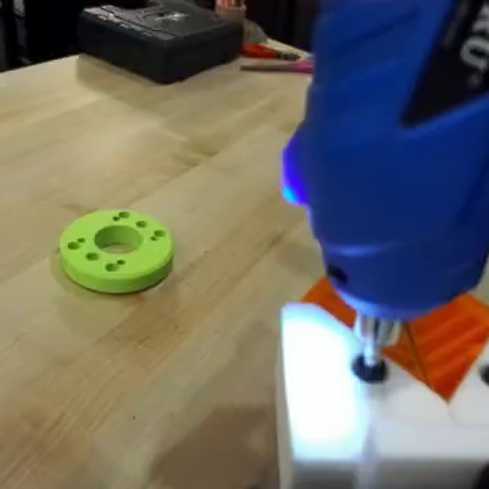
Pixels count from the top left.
Q: Distance of the bright-green disc from the lens? Tell me briefly.
A: 41.8 centimeters.
Q: From this photo, how wide is the bright-green disc? Tell me briefly.
A: I'd estimate 8.4 centimeters.
